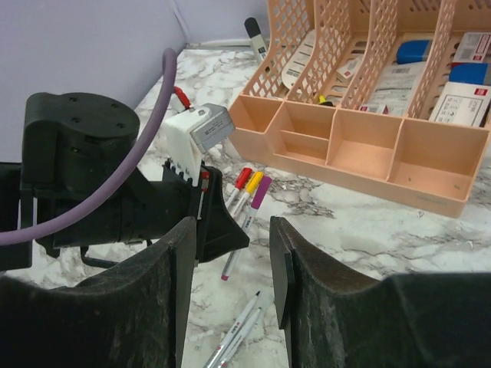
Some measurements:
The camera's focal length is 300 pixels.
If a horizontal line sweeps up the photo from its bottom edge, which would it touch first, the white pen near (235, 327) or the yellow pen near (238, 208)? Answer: the white pen
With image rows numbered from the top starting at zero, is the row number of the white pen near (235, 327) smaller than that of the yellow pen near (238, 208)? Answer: no
